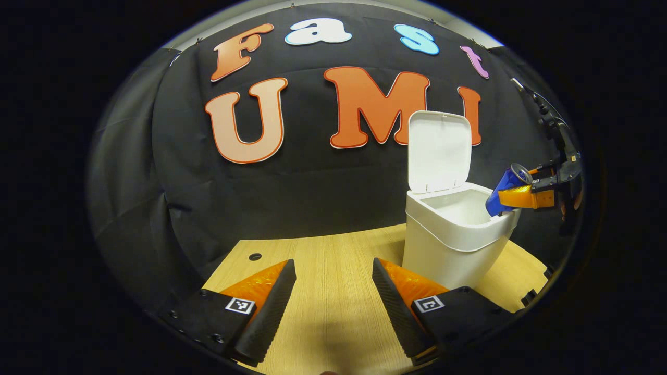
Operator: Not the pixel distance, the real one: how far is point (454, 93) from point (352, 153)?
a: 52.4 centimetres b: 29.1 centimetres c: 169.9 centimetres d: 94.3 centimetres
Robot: a
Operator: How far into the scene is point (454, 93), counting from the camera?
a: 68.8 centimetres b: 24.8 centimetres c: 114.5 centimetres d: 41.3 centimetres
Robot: d
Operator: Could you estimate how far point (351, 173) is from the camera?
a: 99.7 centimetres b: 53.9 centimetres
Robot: b
